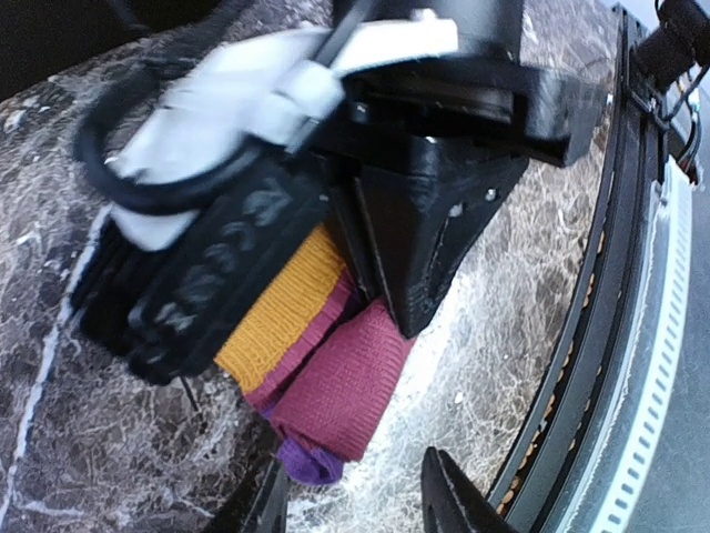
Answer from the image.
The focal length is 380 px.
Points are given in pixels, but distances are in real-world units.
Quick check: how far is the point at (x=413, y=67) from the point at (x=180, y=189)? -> Best guess: 5.4 cm.
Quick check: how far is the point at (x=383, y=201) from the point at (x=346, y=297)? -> Best guess: 6.5 cm.
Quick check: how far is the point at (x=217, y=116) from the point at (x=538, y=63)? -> Best guess: 31.4 cm.
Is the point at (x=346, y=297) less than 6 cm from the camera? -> no
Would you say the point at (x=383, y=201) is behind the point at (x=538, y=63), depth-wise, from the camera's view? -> no
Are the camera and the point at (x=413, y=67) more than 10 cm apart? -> no
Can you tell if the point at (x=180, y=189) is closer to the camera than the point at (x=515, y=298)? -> yes
